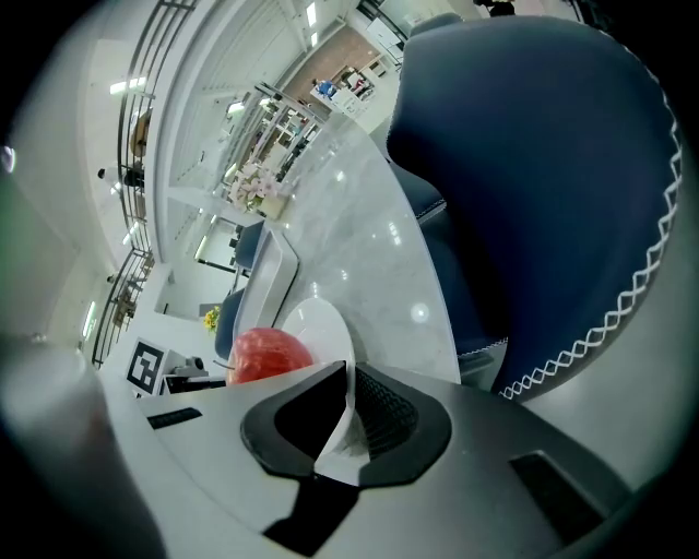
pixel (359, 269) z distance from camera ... 0.161m
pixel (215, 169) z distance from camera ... 1.703m
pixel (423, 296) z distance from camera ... 0.106m
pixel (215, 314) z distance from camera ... 1.022m
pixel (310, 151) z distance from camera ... 0.586m
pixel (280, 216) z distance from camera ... 0.513m
